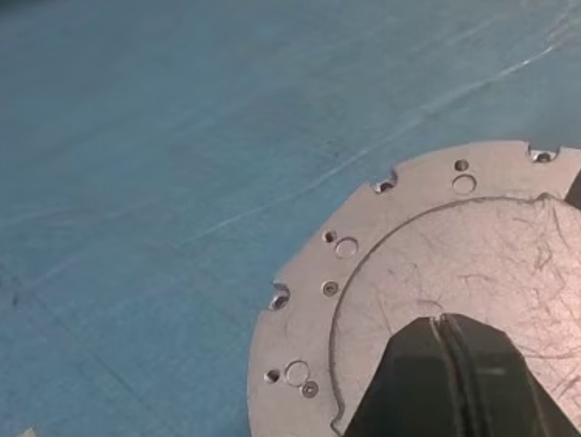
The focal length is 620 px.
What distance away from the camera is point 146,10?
1.100 feet

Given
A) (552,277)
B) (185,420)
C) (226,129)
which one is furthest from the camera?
(226,129)

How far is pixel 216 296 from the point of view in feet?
0.589

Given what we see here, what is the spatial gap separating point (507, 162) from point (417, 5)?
0.203m

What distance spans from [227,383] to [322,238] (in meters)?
0.050

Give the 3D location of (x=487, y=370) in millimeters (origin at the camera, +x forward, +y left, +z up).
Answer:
(73, -24, -19)

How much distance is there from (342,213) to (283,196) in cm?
7.7

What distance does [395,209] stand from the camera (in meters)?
0.130

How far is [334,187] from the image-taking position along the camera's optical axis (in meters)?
0.210

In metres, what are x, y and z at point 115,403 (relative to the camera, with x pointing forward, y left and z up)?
(0.156, 0.043, -0.046)

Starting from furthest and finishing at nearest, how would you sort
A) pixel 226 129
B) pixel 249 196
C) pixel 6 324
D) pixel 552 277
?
pixel 226 129
pixel 249 196
pixel 6 324
pixel 552 277

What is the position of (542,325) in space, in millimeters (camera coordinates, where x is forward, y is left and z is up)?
(102, -44, -18)

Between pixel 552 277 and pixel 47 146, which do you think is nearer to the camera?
pixel 552 277

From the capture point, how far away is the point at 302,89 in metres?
0.260

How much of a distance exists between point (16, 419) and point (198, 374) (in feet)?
0.148

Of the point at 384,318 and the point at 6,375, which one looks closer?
the point at 384,318

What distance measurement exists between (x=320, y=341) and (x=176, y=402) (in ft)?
0.186

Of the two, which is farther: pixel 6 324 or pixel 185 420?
pixel 6 324

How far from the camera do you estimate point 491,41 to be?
0.275 metres

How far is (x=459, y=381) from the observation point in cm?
7.3

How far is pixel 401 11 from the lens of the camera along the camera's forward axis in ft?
1.002

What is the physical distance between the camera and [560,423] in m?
0.066
